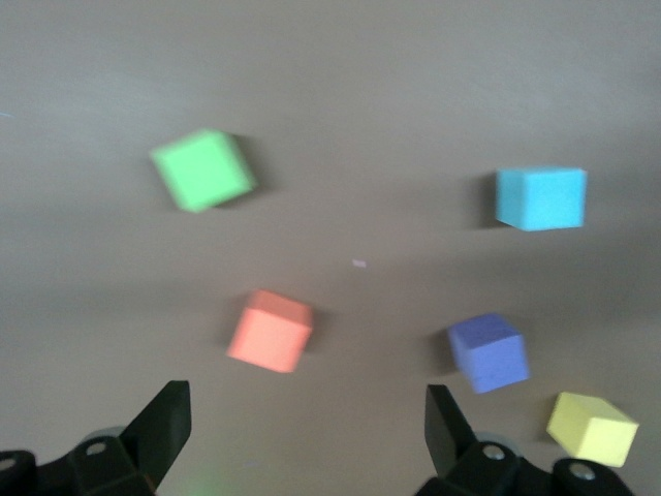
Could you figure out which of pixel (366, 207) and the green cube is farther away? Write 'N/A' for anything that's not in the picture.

pixel (366, 207)

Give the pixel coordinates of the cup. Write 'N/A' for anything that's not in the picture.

N/A

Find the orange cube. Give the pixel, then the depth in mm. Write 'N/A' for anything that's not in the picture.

(270, 331), 416 mm

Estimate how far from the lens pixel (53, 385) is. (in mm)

476

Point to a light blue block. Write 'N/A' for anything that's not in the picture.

(540, 197)

